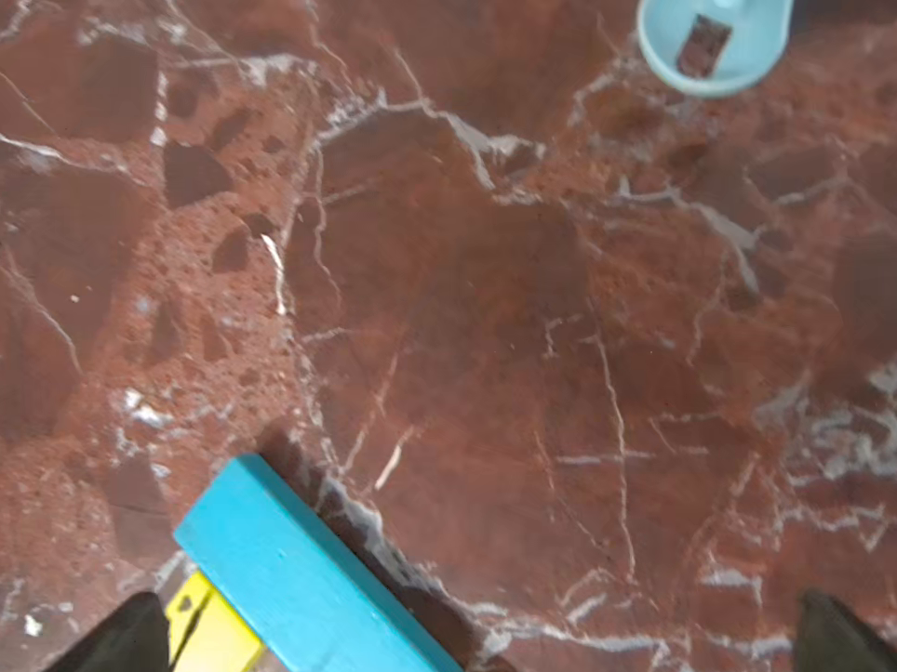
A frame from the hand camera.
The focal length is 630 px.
the blue block left-right relation to gripper	Left
the blue block offset from the jaw tips along pointing direction	5.8 centimeters
